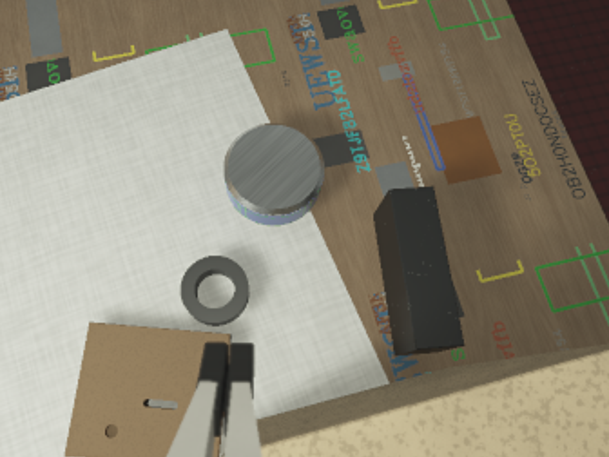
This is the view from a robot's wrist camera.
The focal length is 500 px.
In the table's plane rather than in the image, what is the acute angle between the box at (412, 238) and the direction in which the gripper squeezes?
Roughly 85 degrees.

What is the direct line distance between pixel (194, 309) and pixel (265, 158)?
Roughly 0.14 metres.

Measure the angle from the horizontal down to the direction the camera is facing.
Roughly 71 degrees.

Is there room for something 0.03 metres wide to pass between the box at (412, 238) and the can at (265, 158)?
Yes.

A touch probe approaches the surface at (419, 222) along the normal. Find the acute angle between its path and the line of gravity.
Roughly 0 degrees.

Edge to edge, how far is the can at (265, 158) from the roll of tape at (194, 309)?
Roughly 0.04 metres.

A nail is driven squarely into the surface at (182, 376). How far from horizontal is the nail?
Roughly 90 degrees.

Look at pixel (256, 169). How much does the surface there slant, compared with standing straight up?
Roughly 90 degrees.

